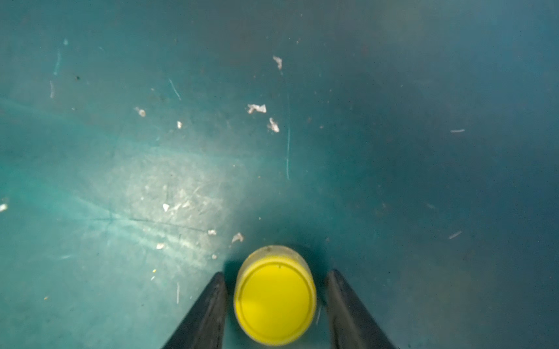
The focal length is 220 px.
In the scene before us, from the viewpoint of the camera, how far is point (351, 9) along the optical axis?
9.6 centimetres

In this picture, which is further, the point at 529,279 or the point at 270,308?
the point at 529,279

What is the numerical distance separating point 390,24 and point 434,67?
0.089 feet

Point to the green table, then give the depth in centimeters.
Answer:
(434,148), 10.1 centimeters

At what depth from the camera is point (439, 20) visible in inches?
3.89

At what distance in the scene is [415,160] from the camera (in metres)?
0.101

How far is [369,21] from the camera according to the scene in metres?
0.097

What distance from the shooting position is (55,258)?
9.3cm

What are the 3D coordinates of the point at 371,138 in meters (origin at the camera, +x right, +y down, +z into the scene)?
(0.041, -0.015, 0.099)

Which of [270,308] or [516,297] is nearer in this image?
[270,308]

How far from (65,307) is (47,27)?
113 mm

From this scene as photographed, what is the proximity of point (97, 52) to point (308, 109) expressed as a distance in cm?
9.5

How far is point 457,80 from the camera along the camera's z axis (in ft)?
0.330

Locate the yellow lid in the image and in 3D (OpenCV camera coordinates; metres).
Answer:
[275, 304], at (-0.002, 0.046, 0.086)

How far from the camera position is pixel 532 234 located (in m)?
0.106

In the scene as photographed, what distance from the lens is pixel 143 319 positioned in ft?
0.318

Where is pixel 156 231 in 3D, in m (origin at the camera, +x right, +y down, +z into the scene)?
(-0.054, 0.023, 0.095)

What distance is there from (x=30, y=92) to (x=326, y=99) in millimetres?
129
